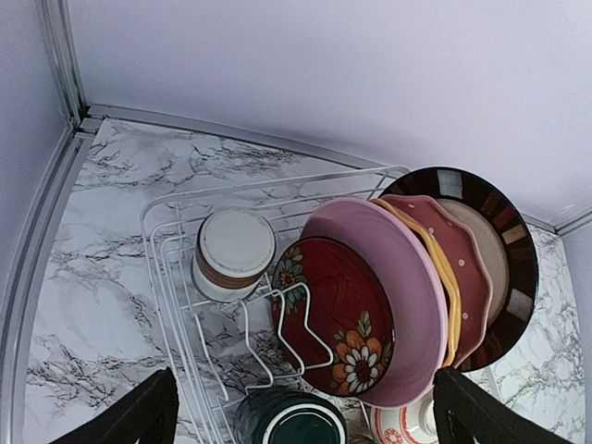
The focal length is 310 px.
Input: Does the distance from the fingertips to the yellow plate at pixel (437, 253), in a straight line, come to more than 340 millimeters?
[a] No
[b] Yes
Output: a
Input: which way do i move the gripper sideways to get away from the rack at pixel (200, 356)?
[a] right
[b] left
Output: a
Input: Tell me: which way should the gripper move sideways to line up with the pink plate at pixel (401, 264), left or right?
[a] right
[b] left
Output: a
